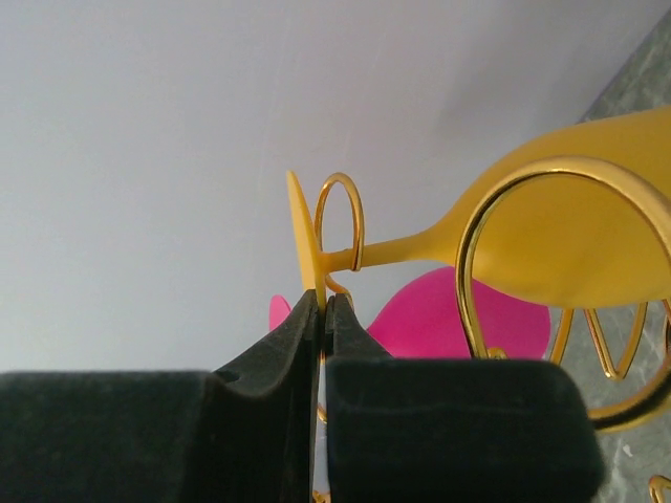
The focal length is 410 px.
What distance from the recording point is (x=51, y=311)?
0.37 meters

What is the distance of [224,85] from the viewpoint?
0.26m

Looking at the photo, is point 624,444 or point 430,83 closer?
point 430,83

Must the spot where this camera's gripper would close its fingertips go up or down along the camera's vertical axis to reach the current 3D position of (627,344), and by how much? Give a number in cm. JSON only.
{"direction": "down", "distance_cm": 6.3}

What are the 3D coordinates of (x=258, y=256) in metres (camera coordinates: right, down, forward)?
(-0.084, 0.008, 0.409)

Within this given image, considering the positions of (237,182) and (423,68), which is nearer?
(423,68)

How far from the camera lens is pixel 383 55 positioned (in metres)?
0.27

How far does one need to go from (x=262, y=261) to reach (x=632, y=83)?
0.36m

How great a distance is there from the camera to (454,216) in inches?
6.08

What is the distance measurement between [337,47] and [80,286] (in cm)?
29.5

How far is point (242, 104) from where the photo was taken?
27.1 centimetres

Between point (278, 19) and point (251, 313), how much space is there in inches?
13.35

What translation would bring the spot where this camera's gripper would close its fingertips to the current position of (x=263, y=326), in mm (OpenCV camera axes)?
(-98, 82, 375)

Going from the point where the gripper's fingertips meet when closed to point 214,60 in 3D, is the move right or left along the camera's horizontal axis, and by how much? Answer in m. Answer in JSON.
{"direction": "left", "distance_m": 0.073}

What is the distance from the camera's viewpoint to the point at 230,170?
1.024 ft

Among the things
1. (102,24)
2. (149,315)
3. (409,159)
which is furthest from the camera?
(149,315)

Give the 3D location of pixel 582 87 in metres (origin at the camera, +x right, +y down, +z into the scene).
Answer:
(0.207, -0.139, 0.353)

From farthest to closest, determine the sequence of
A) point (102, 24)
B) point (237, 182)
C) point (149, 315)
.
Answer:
point (149, 315) > point (237, 182) > point (102, 24)

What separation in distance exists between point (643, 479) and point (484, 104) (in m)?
0.35

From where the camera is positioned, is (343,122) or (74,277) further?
(74,277)

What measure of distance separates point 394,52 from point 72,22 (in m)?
0.18

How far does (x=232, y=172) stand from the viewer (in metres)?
0.32

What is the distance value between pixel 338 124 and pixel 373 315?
0.35m

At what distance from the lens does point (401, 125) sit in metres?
0.33

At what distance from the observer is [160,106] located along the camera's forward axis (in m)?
0.25

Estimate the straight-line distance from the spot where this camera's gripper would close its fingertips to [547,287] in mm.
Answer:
76

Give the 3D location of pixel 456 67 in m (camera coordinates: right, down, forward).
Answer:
(0.082, -0.132, 0.298)
